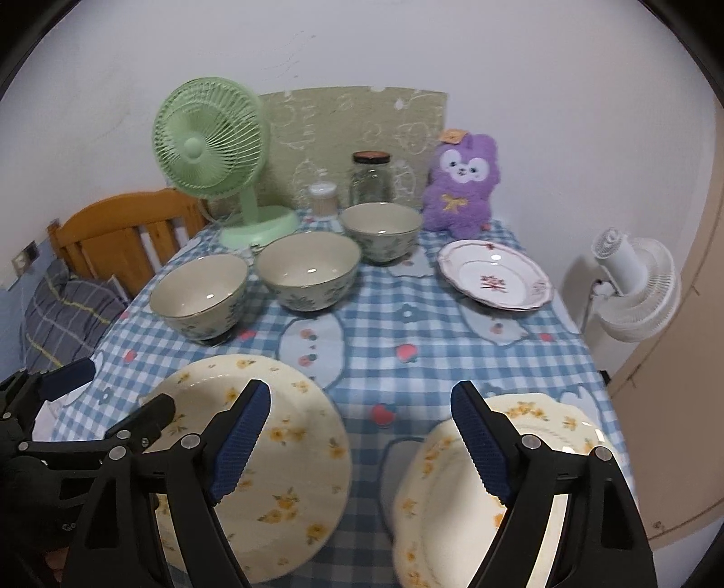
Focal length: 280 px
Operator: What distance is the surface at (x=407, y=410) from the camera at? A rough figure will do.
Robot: 24 cm.
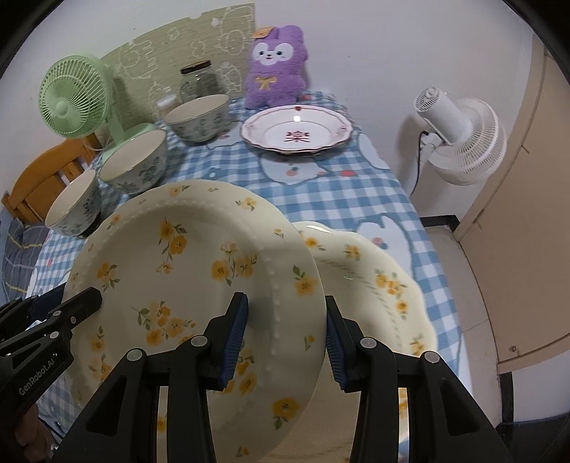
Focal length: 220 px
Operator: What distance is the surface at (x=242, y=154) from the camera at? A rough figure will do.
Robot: 32 cm.
